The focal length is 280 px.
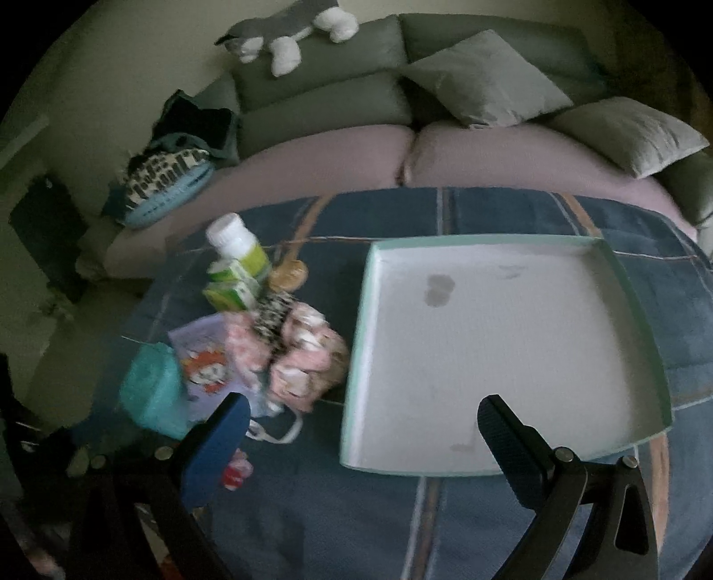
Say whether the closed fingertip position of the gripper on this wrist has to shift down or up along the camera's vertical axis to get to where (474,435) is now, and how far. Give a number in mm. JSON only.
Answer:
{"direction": "down", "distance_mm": 54}

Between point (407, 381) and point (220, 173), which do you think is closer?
point (407, 381)

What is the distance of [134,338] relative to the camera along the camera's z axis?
355 millimetres

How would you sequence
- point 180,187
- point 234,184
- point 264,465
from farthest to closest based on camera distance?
1. point 180,187
2. point 234,184
3. point 264,465

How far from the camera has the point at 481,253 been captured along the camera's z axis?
0.276 metres

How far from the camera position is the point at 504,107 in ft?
1.634

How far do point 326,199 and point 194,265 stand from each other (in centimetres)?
26.9

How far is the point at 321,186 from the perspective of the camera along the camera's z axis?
1.713 feet

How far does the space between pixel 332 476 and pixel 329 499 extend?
0.019m

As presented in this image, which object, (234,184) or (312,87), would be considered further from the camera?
(312,87)

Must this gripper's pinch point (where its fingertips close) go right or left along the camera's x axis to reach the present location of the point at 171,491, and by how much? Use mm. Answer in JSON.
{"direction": "left", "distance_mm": 50}

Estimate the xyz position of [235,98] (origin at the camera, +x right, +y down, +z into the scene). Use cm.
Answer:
(-59.0, -101.5, 88.5)

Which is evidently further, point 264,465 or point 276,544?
point 264,465

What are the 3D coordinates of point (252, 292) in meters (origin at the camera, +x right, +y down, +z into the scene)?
(-0.137, -0.029, 0.328)

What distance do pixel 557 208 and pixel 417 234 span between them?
0.758 feet

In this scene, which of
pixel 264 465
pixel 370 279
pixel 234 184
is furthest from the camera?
pixel 234 184

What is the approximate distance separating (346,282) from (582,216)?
0.363 metres

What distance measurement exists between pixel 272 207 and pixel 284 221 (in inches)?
3.53

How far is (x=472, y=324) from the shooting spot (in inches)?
9.32

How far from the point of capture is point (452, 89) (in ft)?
1.787

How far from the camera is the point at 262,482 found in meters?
0.190

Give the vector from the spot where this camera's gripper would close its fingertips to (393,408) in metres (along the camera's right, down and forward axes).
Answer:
(0.025, 0.038, 0.081)

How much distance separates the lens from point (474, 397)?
0.197 m

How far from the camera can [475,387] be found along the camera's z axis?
0.201m

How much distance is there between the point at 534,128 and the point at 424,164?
39.8 cm

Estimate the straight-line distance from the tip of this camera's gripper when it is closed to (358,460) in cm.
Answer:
9.6

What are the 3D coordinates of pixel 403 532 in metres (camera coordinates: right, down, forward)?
(0.030, 0.152, 0.147)
